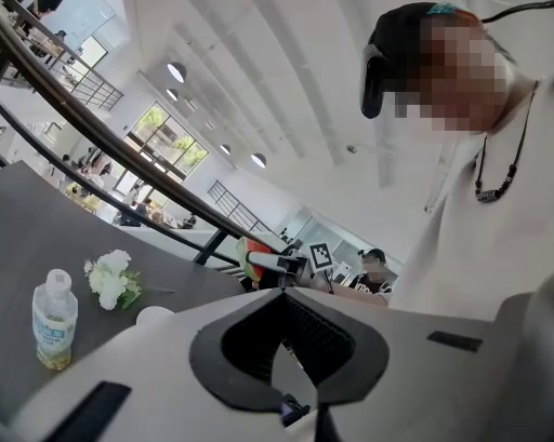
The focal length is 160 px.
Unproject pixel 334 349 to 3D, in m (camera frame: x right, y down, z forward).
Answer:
(0.026, 0.061, 0.064)

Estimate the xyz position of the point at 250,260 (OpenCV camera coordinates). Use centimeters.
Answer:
(-5.3, 8.0, 32.2)

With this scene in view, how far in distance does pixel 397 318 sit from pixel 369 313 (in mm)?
14

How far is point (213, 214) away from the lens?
720 millimetres

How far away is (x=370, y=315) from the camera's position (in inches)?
2.69

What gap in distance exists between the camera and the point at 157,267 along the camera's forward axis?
0.53 m

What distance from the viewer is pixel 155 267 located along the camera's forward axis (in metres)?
0.53

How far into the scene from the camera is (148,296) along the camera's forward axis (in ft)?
1.32

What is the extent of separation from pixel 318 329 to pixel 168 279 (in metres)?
0.64

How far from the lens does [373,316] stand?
6.7cm

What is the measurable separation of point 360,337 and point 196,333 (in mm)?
67

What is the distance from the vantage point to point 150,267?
0.50 m

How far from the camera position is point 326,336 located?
0.07 metres

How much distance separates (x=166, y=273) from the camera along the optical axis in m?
0.55

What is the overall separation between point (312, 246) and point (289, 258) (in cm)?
6.0

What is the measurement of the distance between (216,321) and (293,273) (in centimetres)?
28.8

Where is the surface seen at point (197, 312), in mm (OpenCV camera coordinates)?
(-41, 48, 75)

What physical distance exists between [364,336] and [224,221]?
0.78m
